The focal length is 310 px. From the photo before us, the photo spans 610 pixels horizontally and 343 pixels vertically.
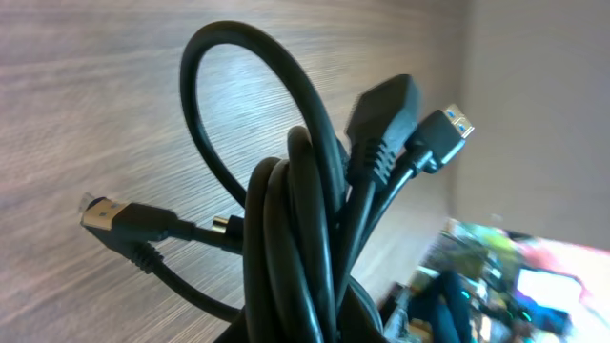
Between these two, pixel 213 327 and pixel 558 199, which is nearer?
pixel 213 327

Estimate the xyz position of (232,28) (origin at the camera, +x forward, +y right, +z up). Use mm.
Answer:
(88, -21, 41)

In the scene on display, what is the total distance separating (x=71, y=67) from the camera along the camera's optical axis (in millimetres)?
149

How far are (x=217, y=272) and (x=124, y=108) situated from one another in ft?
0.459

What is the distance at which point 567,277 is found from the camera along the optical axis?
1.859 meters

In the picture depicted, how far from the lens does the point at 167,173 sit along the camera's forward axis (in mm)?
198

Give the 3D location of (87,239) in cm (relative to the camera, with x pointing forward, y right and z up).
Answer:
(16.8, -12.0, -3.7)

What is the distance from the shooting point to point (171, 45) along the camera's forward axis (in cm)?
18.5

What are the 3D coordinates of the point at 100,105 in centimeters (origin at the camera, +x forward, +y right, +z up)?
(16.2, -10.8, 3.6)

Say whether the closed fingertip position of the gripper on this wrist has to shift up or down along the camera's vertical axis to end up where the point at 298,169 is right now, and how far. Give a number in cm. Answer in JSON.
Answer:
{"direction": "up", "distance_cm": 3.5}

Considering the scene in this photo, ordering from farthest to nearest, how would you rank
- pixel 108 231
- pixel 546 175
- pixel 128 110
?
1. pixel 546 175
2. pixel 128 110
3. pixel 108 231

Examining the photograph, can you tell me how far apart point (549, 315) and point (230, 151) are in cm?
239.3

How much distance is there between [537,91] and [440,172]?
0.270m

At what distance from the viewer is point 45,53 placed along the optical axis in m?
0.141

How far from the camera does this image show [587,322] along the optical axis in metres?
1.836

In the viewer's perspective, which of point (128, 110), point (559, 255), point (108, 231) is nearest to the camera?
point (108, 231)

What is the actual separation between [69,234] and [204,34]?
137mm

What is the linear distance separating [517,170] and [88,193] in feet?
2.847

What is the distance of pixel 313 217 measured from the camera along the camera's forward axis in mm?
66

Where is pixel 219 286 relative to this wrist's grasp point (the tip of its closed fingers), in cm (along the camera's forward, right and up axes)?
(15.3, -6.8, -5.8)

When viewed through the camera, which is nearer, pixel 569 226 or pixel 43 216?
pixel 43 216

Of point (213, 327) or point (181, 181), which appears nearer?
point (181, 181)

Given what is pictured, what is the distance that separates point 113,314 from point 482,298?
2360 millimetres

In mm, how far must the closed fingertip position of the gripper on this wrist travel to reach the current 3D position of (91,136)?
140

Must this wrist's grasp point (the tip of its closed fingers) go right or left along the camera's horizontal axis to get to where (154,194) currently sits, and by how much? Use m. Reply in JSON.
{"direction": "left", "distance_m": 0.094}

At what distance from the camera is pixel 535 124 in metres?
0.696

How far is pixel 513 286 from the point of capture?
1.997m
